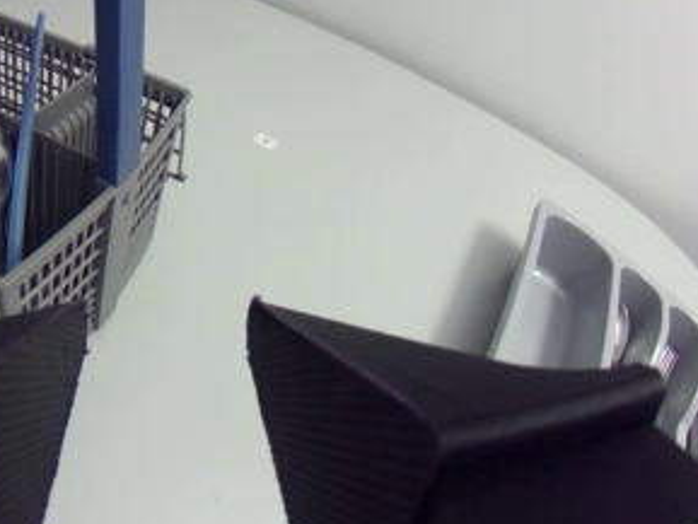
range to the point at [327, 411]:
7.8 centimeters
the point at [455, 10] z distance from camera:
59.7 centimeters
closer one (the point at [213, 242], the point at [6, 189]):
the point at [6, 189]
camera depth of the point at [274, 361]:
10.1 centimeters
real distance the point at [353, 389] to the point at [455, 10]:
62.2 centimeters
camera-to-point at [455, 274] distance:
43.3 centimeters
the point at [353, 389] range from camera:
7.0 centimeters
